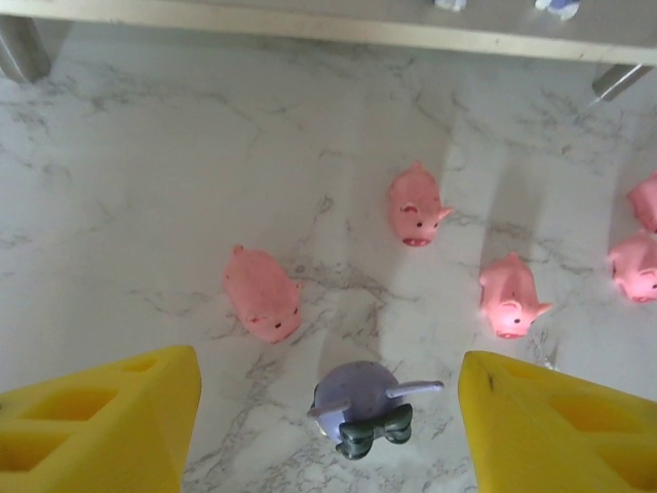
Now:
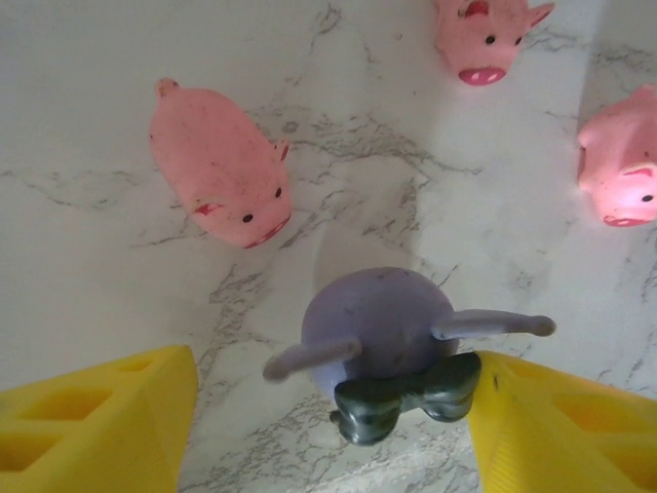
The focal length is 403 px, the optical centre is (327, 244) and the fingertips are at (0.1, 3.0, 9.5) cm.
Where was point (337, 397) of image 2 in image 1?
[340, 430]
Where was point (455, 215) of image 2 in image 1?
[401, 327]
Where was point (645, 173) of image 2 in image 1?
[512, 305]
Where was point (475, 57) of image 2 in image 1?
[411, 232]
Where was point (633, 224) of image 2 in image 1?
[513, 337]
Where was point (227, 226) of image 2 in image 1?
[265, 330]
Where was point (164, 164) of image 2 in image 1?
[234, 293]
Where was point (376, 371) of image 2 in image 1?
[359, 416]
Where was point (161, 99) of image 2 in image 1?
[234, 256]
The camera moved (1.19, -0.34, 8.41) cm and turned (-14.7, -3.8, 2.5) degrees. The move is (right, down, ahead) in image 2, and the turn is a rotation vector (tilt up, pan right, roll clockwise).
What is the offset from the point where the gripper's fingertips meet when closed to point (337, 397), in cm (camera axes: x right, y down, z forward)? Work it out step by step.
Match in image 1: (340, 430)
Lens distortion: small
Corrected for the turn = (340, 430) rotated by (14.7, 3.8, -2.5) degrees = (370, 315)
Shift in y = 315 - 397 = -82 px
Pixels from centre = 315 - 244 = 71 px
Depth = (focal length * move down - pixels from centre * move ahead) / shift = (403 * (-0.34) - 71 * 8.41) / (-82) = (-137.02 - 597.11) / (-82) = -734.13 / (-82) = 9.0 cm
Right of the camera = (x - centre x) * depth / focal length = (337 - 327) * 9.0 / 403 = 0.2 cm
Down from the camera = (y - centre y) * depth / focal length = (397 - 244) * 9.0 / 403 = 3.4 cm
From the fingertips = (right, down, depth) - fingertips = (0.2, 3.4, 9.0) - (0.1, 3.0, 9.5) = (0.1, 0.4, -0.5) cm
Between the fingers? yes
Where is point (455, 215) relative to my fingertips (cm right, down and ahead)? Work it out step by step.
Match in image 1: (401, 327)
Lens distortion: small
Corrected for the turn = (401, 327) rotated by (14.7, 3.8, -2.5) degrees = (429, 219)
Shift in x = 429 - 455 = -26 px
Pixels from centre = 429 - 327 = 102 px
Depth = (focal length * move right - pixels from centre * move ahead) / shift = (403 * 1.19 - 102 * 8.41) / (-26) = (479.57 - 857.82) / (-26) = -378.25 / (-26) = 14.5 cm
Right of the camera = (x - centre x) * depth / focal length = (455 - 327) * 14.5 / 403 = 4.6 cm
Down from the camera = (y - centre y) * depth / focal length = (215 - 244) * 14.5 / 403 = -1.0 cm
From the fingertips = (right, down, depth) - fingertips = (4.6, -1.0, 14.5) - (0.1, 3.0, 9.5) = (4.5, -4.0, 5.0) cm
Between the fingers? no
